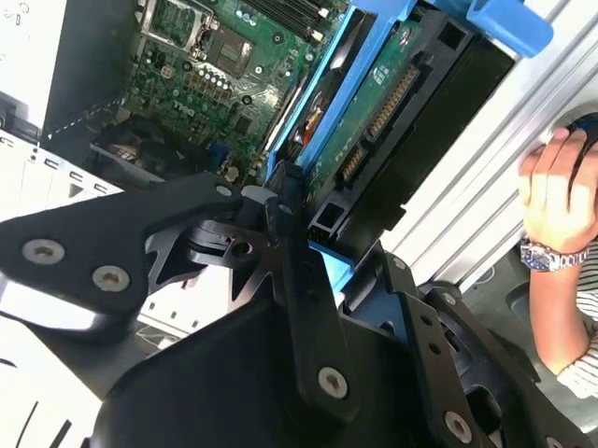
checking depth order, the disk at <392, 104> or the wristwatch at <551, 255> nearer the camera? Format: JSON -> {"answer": "disk"}
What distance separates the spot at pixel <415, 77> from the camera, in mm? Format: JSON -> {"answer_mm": 100}
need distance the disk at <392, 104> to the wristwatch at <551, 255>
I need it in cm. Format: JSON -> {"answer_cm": 48}
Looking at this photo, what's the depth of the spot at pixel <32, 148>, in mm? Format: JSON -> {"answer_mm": 307}
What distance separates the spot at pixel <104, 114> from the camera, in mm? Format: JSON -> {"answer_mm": 395}
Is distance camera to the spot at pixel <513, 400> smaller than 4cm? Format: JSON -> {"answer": false}
